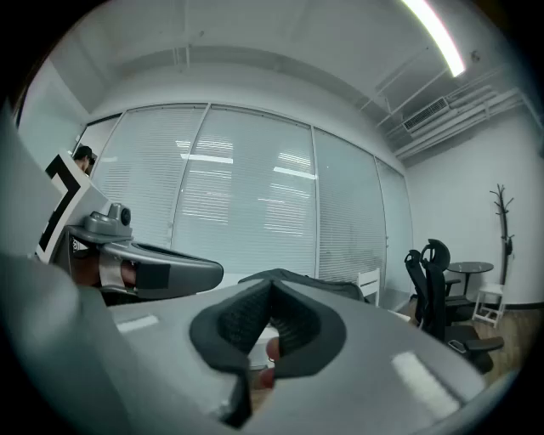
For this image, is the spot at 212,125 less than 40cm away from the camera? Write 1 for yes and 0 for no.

0

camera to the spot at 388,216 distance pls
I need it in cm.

136cm or so.

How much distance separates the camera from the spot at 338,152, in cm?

The depth is 129cm.

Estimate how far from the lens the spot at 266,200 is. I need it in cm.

Depth: 97cm.

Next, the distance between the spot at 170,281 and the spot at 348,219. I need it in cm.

Roughly 137cm in a straight line.

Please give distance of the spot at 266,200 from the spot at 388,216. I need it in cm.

Close to 162cm.

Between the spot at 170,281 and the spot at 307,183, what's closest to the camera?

The spot at 170,281 is nearer.

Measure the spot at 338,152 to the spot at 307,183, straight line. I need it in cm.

It comes to 68cm.

